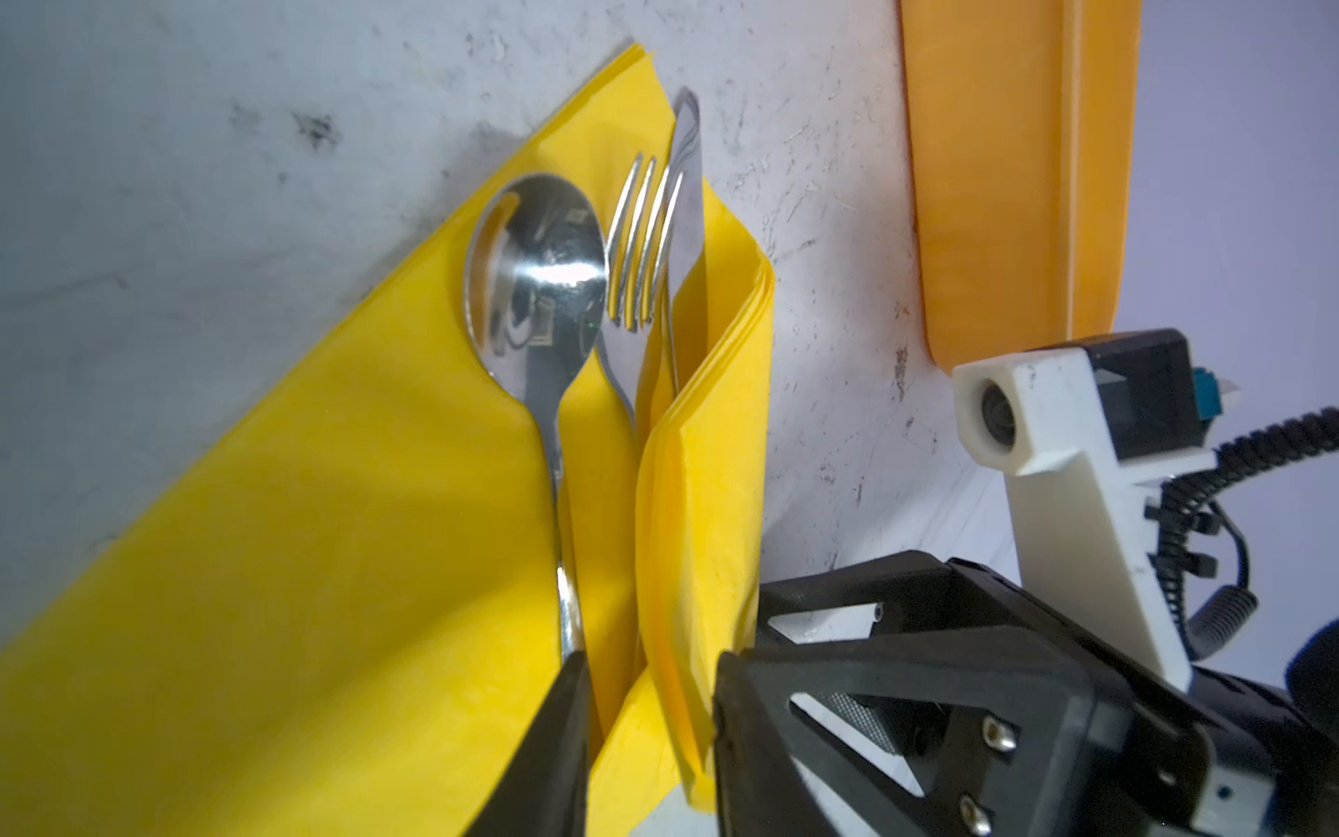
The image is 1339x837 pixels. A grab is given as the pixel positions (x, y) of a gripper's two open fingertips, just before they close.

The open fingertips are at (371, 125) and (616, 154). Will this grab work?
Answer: No

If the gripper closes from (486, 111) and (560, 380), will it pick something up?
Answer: No

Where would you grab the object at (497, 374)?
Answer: [[398, 282], [624, 309]]

